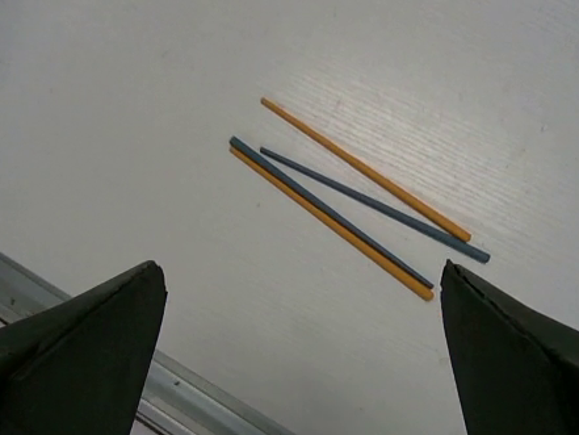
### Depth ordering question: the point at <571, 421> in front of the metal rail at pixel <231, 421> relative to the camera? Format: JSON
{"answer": true}

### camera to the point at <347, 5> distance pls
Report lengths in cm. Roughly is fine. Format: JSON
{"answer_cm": 40}

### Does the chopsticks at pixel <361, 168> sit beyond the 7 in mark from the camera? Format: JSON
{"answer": true}

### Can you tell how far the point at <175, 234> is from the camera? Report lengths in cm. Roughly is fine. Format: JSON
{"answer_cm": 40}

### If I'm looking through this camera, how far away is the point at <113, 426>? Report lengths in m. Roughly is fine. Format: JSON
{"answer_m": 0.12}

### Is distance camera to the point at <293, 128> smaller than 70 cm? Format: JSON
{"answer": true}

